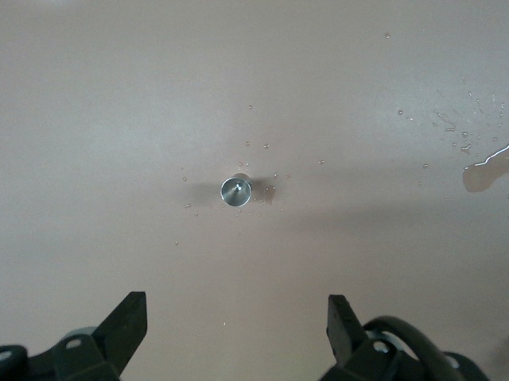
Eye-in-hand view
What is the distance that the fingertips are from the small metal cup at pixel x=237, y=186? (in inches)
14.0 inches

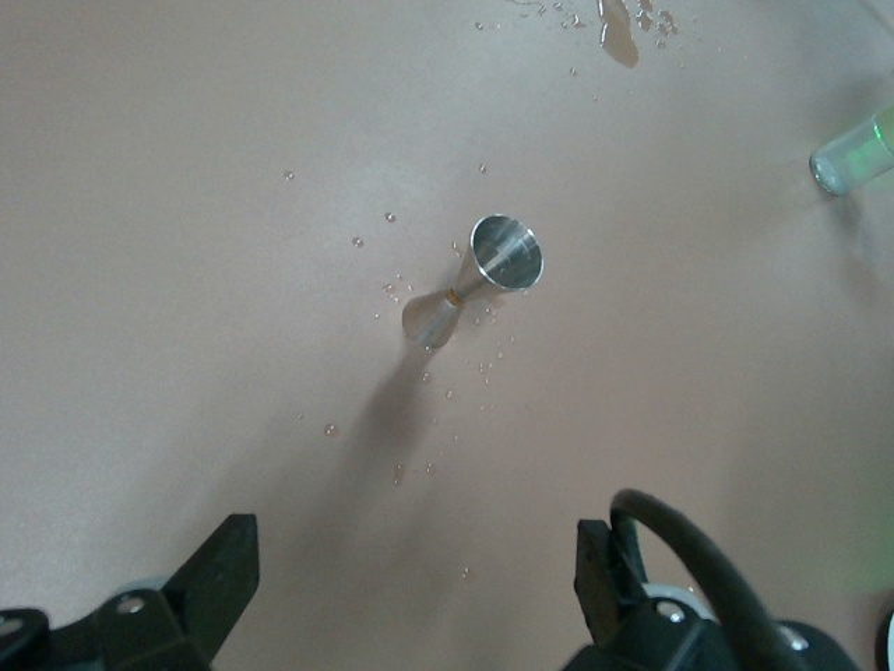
What is the distance that the fingertips are from the jigger at pixel x=504, y=259? (in inches)
7.9 inches

